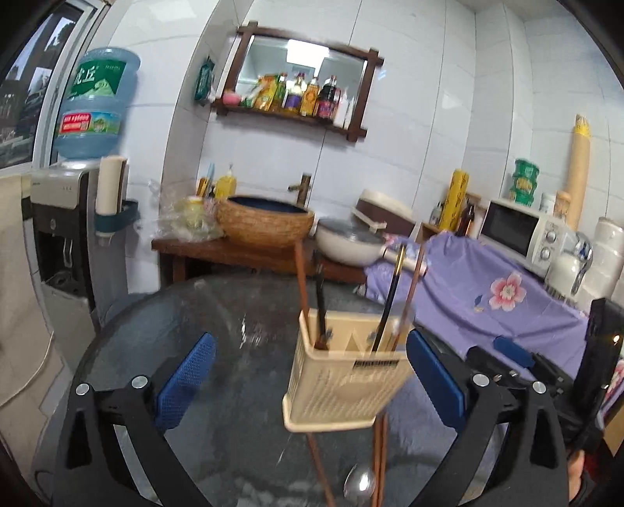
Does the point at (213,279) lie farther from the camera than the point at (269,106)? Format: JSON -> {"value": false}
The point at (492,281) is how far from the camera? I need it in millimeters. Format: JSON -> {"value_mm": 760}
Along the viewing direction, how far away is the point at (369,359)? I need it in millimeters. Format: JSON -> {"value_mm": 216}
